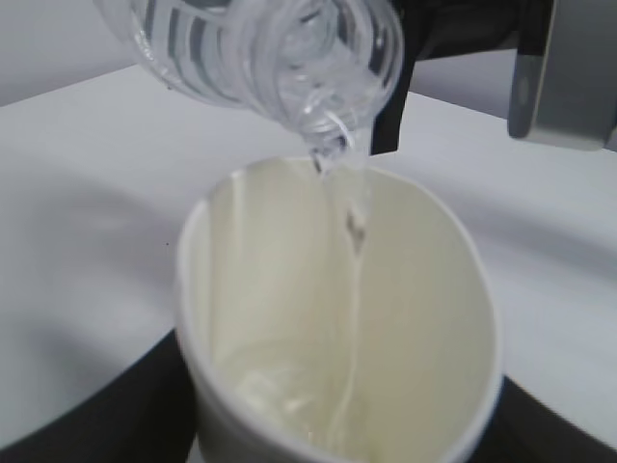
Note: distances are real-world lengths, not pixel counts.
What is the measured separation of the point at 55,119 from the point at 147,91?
4.12 inches

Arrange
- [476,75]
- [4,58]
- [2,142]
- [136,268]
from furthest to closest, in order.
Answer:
[476,75], [4,58], [2,142], [136,268]

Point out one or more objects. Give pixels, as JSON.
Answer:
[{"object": "cup", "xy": [271, 290]}]

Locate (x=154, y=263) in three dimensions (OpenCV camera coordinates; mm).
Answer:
(-90, 28, 279)

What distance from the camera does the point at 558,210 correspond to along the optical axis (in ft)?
1.369

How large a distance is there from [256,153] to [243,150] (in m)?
0.012

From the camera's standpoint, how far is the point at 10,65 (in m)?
0.409

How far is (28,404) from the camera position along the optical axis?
0.198m

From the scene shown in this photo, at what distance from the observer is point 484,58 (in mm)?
611

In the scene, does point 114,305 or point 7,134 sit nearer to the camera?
point 114,305

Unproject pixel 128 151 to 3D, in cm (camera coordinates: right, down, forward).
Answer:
(-14.3, -5.0, 37.8)

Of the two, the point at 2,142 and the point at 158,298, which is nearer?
the point at 158,298

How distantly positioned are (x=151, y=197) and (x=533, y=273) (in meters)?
0.273

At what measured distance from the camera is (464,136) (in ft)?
1.726

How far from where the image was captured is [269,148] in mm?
425

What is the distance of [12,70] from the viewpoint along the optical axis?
0.413m

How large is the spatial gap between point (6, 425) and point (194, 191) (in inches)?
7.53

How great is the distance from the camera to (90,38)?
47.9cm
